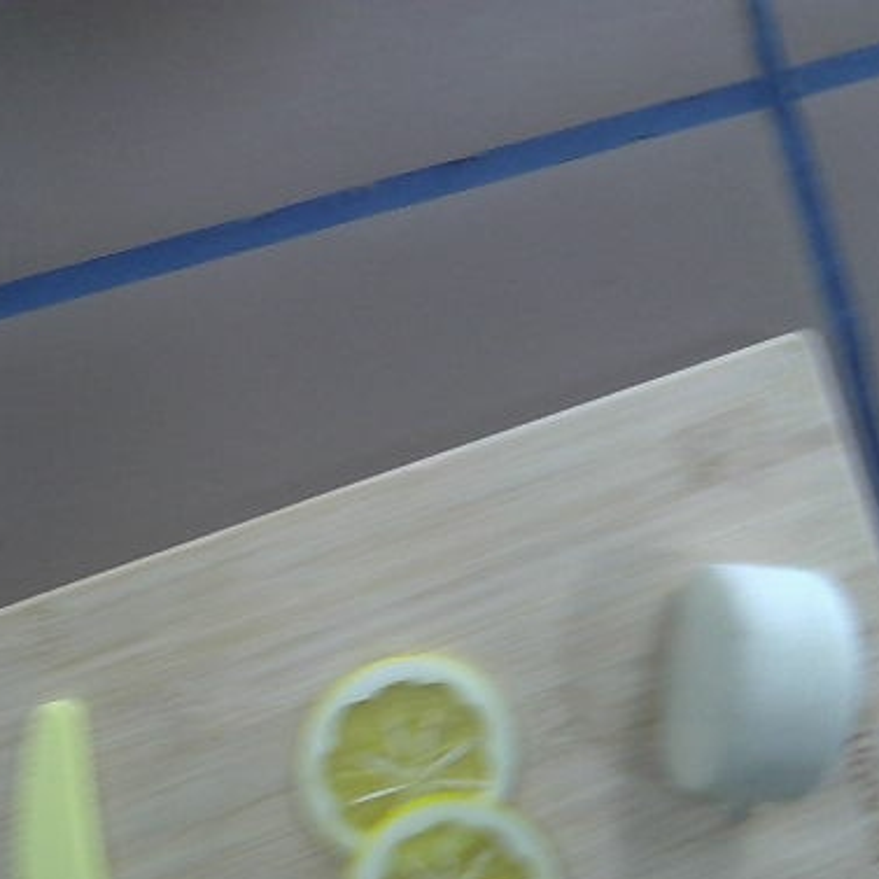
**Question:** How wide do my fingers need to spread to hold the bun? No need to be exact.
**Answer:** Something like 54 mm.

